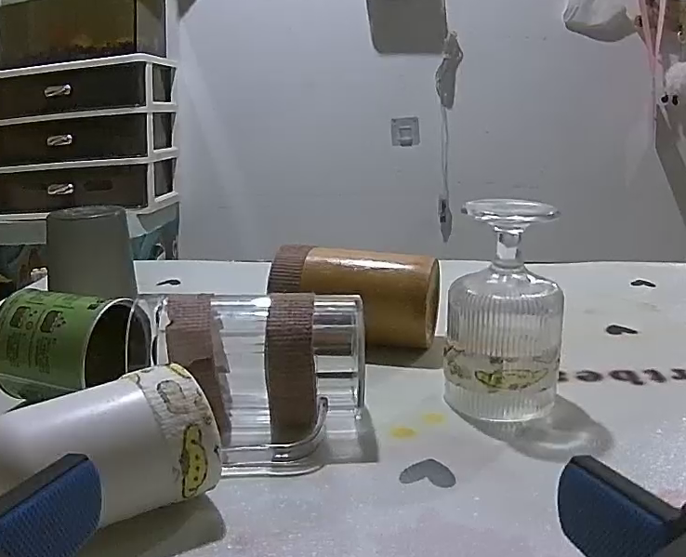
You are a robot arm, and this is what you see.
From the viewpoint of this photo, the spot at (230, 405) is 0.376 m away.
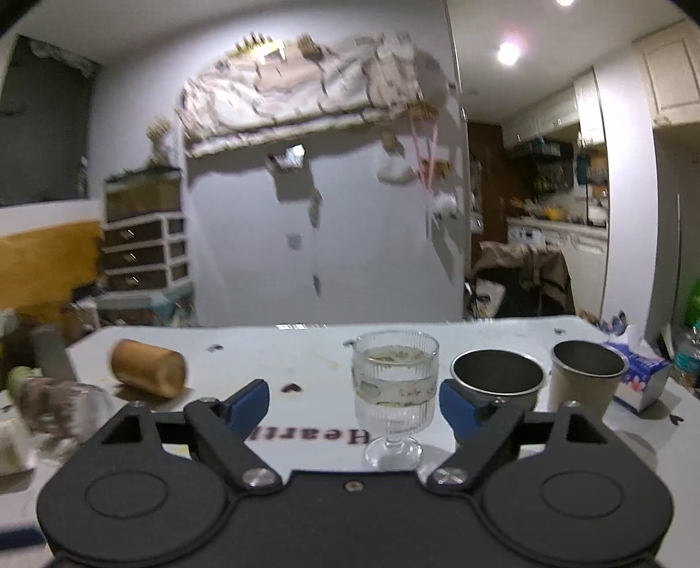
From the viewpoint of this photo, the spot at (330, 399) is 0.409 m away.
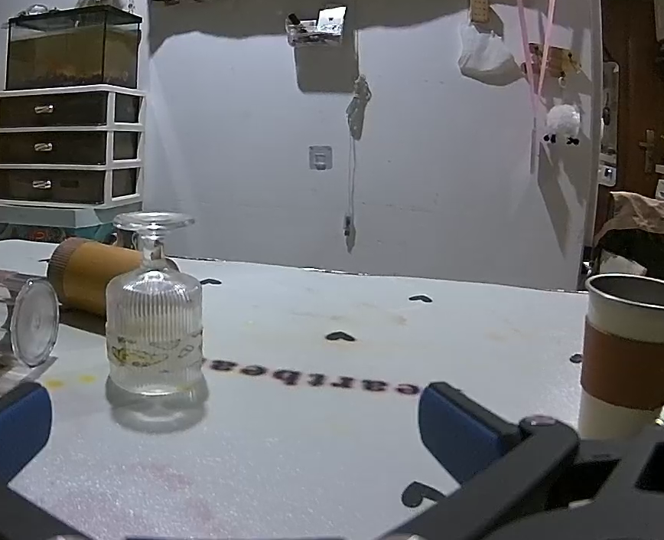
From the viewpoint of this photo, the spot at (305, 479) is 0.305 m away.
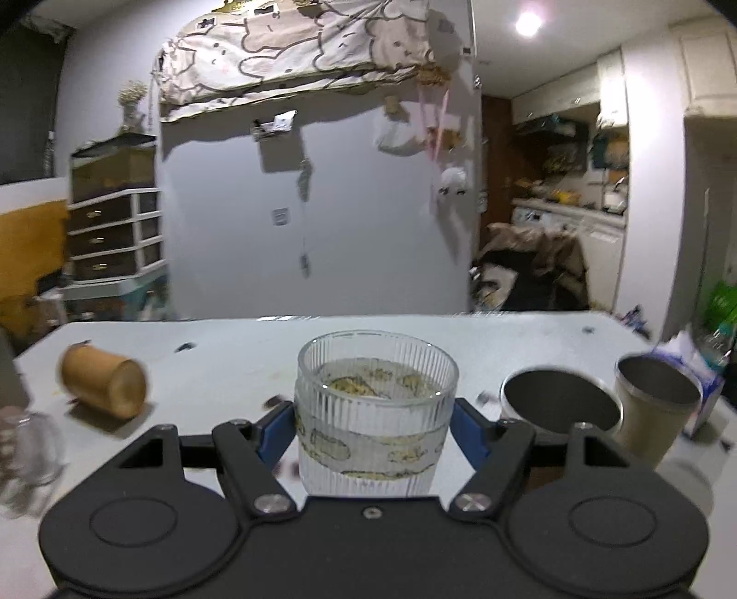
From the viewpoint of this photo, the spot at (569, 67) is 1.605 m away.
